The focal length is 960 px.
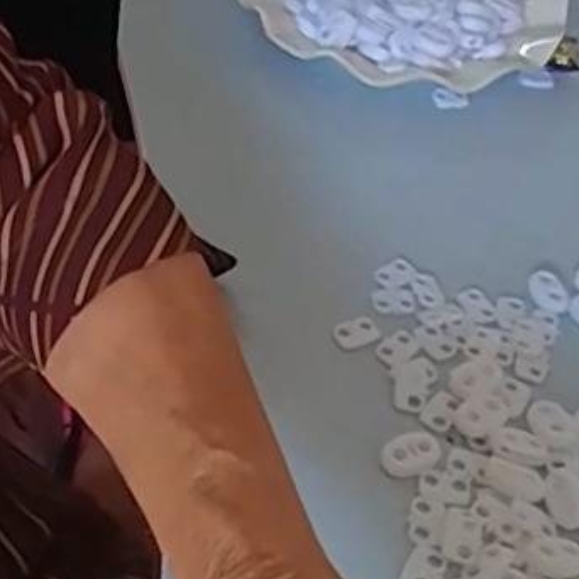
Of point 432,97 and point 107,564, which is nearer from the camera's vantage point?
point 107,564

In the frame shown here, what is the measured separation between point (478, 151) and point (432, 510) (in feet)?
0.742

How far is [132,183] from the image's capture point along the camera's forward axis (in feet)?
1.112

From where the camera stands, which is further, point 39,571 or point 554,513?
point 39,571

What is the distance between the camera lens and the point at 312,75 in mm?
494

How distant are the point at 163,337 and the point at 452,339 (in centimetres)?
14.8

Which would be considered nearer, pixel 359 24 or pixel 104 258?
pixel 104 258

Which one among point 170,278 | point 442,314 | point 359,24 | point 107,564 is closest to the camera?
point 170,278

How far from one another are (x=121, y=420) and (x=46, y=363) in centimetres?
4.2

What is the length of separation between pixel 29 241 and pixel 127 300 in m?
0.049

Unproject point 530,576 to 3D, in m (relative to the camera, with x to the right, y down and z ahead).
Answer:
(0.078, 0.093, 0.312)

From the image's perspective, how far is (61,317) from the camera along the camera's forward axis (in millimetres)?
305

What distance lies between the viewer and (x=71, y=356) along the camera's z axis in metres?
0.300

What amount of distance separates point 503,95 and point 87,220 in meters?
0.289

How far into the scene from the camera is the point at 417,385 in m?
0.370

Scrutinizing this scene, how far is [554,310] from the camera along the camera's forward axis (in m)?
0.408

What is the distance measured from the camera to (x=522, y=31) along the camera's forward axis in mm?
540

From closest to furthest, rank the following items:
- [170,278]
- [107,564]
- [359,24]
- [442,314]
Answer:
[170,278] → [442,314] → [107,564] → [359,24]

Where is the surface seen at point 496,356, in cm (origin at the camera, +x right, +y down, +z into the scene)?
(8.3, 2.7, 38.5)

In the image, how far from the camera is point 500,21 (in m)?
0.536

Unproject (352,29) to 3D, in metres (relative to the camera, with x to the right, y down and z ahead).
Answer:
(0.033, -0.137, 0.509)

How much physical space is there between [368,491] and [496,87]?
271 mm

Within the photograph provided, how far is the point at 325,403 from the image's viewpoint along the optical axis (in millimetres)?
365
